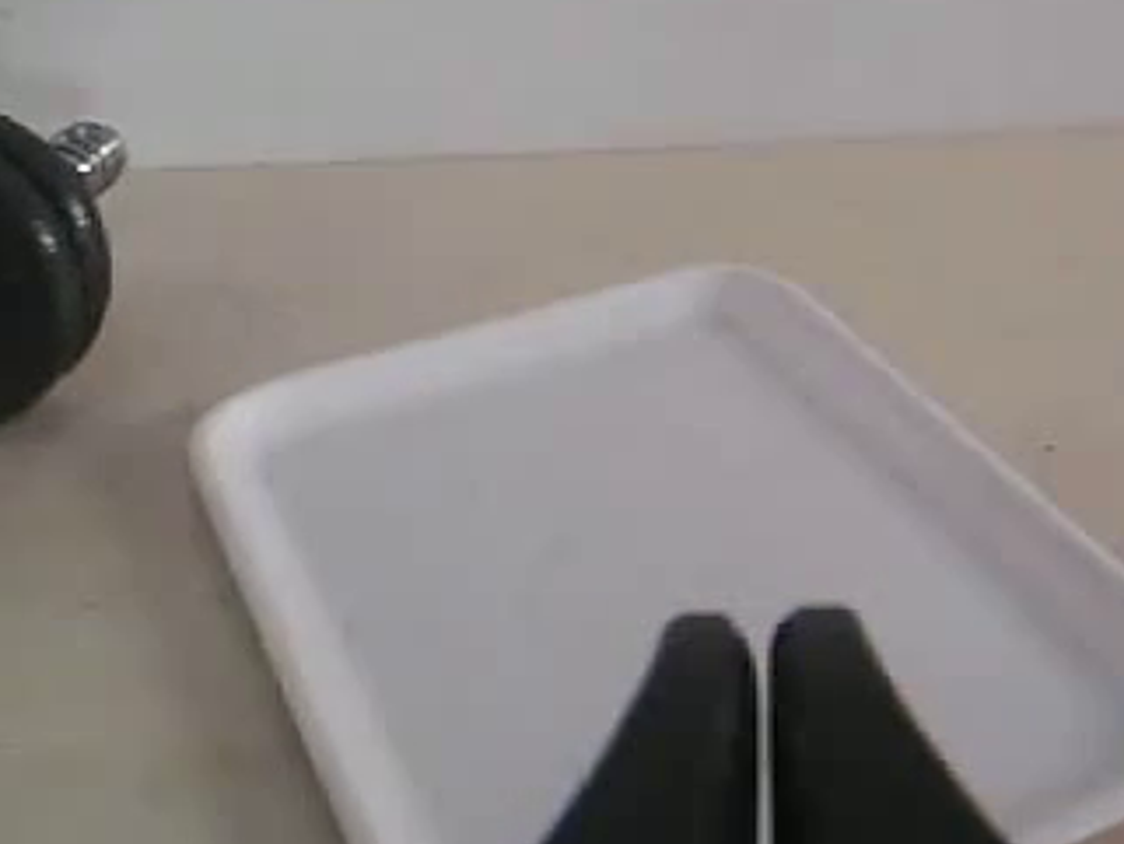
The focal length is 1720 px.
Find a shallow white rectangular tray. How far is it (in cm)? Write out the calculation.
Pixel: (323, 551)
Endpoints: (291, 717), (1056, 511)
Apparent size = √((1056 − 291)² + (717 − 511)²) = 792 px
Actual size ≈ 20.9 cm
Distance from the camera = focal length × actual size ÷ apparent size = 1720 × 20.9 ÷ 792 = 45.4 cm
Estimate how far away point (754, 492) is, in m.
0.494
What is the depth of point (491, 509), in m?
0.487
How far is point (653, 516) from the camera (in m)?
0.484
